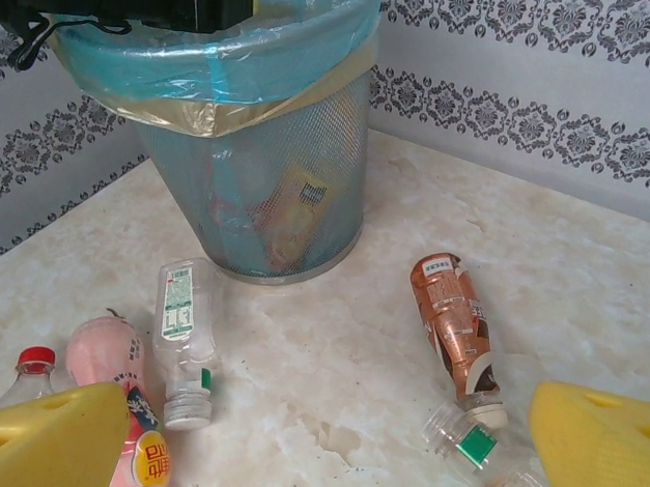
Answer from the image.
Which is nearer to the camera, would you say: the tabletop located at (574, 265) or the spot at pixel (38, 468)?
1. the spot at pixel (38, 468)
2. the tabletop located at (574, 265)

1

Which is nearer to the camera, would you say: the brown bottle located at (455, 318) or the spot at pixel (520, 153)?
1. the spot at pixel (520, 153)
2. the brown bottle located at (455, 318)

2

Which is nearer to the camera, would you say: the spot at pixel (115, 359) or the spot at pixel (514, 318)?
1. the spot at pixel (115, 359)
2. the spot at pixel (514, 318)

1

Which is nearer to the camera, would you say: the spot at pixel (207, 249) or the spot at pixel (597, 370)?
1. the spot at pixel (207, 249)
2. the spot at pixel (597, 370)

2

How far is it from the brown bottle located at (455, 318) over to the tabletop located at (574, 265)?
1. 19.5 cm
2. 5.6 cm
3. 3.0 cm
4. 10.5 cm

1

